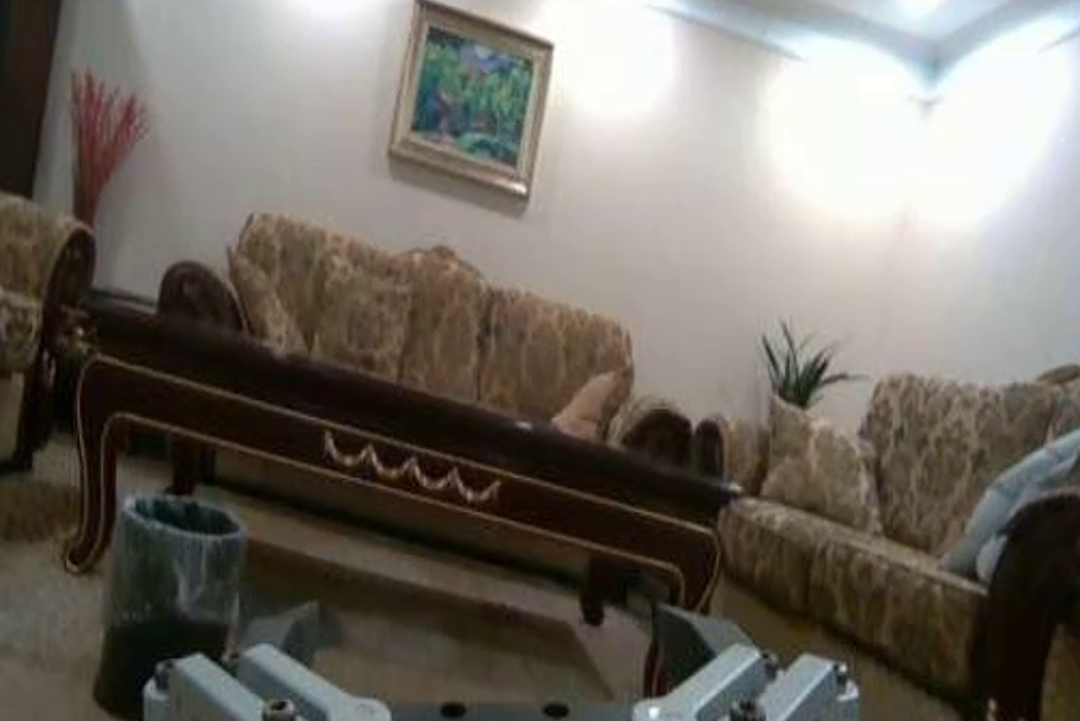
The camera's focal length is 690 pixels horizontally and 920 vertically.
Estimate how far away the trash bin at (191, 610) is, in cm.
117.4
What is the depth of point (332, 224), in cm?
370.5
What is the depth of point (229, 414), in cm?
170.6
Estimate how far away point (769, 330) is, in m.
3.862
